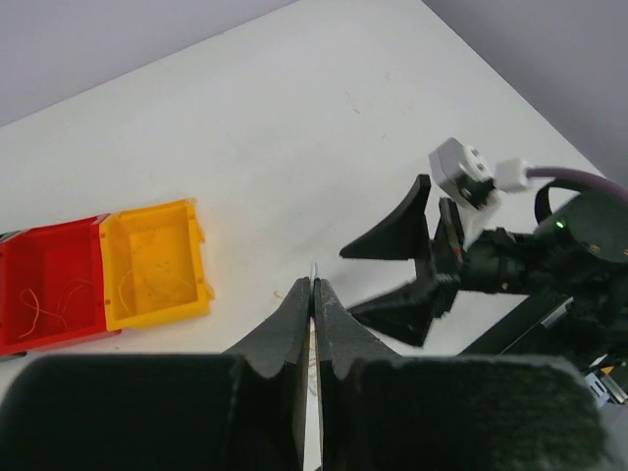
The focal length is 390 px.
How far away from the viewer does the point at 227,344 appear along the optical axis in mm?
522

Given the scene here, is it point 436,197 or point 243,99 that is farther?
point 243,99

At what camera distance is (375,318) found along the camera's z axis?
0.34 m

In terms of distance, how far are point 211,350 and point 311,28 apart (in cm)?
62.4

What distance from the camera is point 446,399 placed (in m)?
0.03

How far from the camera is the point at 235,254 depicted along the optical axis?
1.863 ft

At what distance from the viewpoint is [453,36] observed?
76.9 centimetres

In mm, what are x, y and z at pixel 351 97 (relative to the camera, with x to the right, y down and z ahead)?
(63, -260, 694)

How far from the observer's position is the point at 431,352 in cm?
54.1

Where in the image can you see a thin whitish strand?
(313, 268)

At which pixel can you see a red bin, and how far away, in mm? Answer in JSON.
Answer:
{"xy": [51, 287], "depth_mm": 533}

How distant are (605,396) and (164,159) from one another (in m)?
0.74

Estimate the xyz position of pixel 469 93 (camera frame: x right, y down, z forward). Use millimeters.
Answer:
(287, -277, 717)

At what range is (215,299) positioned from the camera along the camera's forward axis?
1.781 ft

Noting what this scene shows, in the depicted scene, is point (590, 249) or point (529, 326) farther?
point (529, 326)

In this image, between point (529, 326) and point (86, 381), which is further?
point (529, 326)

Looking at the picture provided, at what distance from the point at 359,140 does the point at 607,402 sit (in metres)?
0.53

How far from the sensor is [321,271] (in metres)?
0.57

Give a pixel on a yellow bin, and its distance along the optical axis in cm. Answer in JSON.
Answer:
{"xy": [157, 261], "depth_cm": 55.7}

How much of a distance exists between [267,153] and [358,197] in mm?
167
